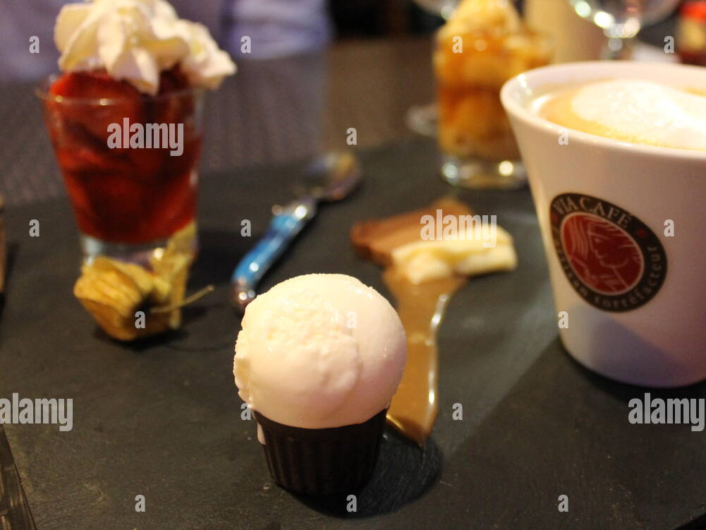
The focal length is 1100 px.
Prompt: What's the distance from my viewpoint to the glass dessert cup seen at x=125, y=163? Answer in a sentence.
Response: In this image, the depth of the glass dessert cup seen at x=125, y=163 is roughly 37.1 cm.

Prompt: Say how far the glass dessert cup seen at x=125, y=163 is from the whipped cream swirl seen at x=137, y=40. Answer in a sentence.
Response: In the real scene, the glass dessert cup seen at x=125, y=163 and the whipped cream swirl seen at x=137, y=40 are separated by 4.1 cm, point to point.

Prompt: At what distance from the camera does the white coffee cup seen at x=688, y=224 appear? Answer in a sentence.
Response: The z-distance from the camera to the white coffee cup seen at x=688, y=224 is 31.1 cm.

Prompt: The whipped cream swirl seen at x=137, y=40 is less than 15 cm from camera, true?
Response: Nope

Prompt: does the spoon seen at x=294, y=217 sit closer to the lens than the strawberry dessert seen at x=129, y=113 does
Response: Nope

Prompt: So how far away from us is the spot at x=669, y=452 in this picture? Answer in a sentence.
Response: The spot at x=669, y=452 appears at a camera distance of 31.4 cm.

